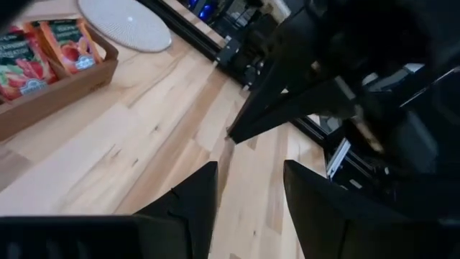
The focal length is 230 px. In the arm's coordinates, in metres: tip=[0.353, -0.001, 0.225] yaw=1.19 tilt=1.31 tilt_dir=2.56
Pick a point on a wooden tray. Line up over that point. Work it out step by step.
Wooden tray: pixel (23, 111)
Where the gripper would land: below the picture
Offset right in the picture ≈ -0.159 m
Offset up in the picture ≈ 0.134 m
Picture right, in the arm's axes = (cos(yaw), sin(yaw)) = (cos(1.19), sin(1.19)) = (0.372, 0.928)
Picture up, in the arm's axes = (-sin(yaw), cos(yaw)) = (-0.928, 0.372)
Move = offset right × picture right + offset up × picture up = -0.159 × (0.372, 0.928) + 0.134 × (-0.928, 0.372) = (-0.184, -0.098) m
Target = tip + move = (0.353, -0.001) + (-0.184, -0.098) = (0.169, -0.099) m
Distance to move = √((-0.184)² + (-0.098)²) = 0.208 m
Lined up before the move (within 0.02 m)? 0.208 ≥ 0.02, so no
